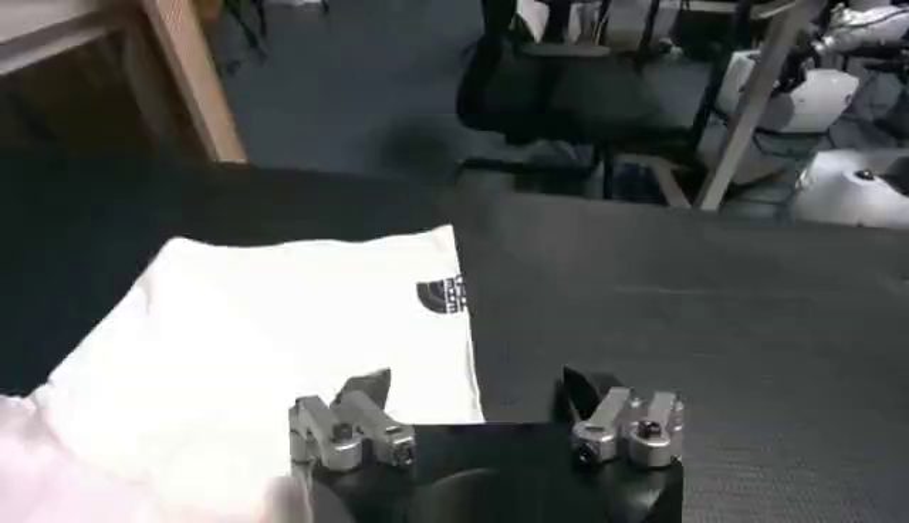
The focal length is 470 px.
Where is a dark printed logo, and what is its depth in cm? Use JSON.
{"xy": [443, 293], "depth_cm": 26.9}
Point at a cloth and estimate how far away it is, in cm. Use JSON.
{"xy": [286, 327], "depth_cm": 24.6}
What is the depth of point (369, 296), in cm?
26.5
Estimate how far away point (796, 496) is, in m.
0.187
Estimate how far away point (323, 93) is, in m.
2.621
